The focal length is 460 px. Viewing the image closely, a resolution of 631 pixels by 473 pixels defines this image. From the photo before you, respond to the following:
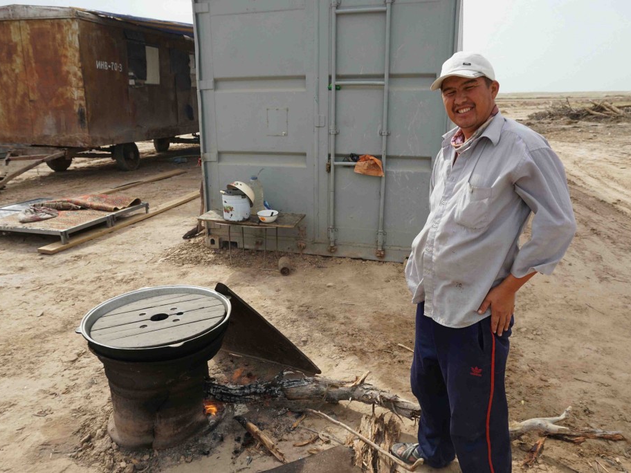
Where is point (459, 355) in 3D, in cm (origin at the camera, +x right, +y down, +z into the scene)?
(59, 49, 190)

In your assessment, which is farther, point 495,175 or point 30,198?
point 30,198

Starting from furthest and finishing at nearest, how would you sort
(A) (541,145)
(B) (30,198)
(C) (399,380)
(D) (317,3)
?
(B) (30,198)
(D) (317,3)
(C) (399,380)
(A) (541,145)

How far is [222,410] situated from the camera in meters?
2.90

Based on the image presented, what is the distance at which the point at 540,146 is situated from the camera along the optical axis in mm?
1698

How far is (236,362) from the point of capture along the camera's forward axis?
3500 millimetres

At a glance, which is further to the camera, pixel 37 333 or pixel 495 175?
pixel 37 333

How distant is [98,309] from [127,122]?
8.87m

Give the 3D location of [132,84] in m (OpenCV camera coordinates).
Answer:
(-4.15, -3.46, 10.47)

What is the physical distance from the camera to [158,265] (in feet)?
17.6

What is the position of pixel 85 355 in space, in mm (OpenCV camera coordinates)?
(-1776, 916, 3560)

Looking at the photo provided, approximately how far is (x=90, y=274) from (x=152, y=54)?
7833 millimetres

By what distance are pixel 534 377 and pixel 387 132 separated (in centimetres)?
274

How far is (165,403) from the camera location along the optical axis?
251 cm

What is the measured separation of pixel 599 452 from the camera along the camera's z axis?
8.48 feet

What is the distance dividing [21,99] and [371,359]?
31.3 ft

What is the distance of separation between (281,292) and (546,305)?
257 cm

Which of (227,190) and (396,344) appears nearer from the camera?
(396,344)

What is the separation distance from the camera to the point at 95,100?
31.0 ft

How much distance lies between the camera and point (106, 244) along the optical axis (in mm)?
6073

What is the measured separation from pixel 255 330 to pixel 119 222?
467 centimetres

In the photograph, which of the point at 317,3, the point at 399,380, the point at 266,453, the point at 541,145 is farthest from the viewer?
the point at 317,3

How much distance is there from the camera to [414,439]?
2756 millimetres
